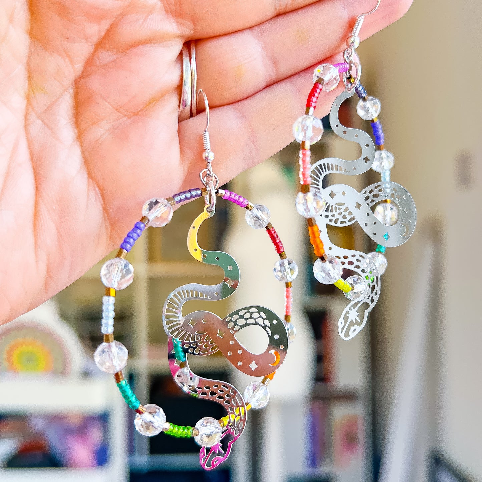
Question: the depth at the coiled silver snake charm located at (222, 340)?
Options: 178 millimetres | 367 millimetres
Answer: 178 millimetres

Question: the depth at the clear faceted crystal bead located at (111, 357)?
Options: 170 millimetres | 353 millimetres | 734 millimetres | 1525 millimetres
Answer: 170 millimetres

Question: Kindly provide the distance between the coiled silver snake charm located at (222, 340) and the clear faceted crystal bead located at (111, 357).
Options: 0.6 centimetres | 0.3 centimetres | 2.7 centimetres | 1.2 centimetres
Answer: 2.7 centimetres

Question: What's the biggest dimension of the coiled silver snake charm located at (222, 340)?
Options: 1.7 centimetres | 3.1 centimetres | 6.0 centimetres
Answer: 6.0 centimetres

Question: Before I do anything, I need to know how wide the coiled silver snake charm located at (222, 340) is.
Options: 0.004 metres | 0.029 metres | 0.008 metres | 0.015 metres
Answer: 0.029 metres

